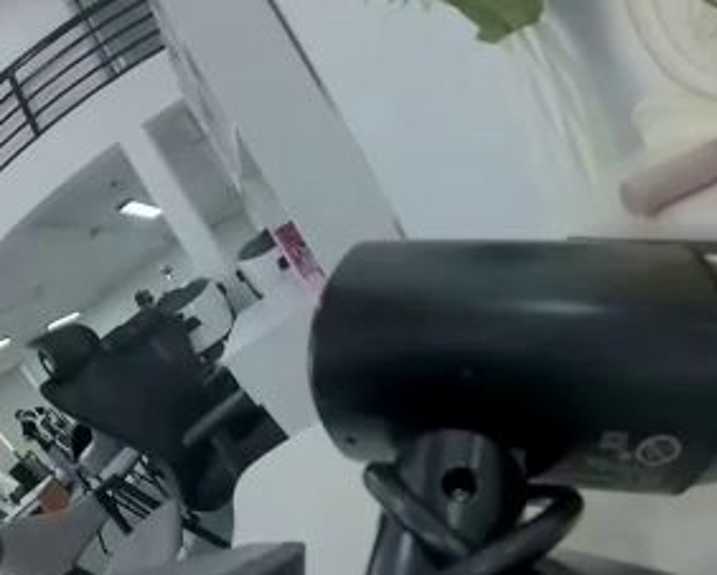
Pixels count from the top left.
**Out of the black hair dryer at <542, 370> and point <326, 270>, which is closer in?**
The black hair dryer at <542, 370> is nearer the lens.

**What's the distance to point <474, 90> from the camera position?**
I'd say 0.458m.

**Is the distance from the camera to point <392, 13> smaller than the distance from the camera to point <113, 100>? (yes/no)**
Yes

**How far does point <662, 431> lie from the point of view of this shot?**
It's about 0.073m away.

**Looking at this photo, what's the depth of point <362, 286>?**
Its depth is about 0.109m.

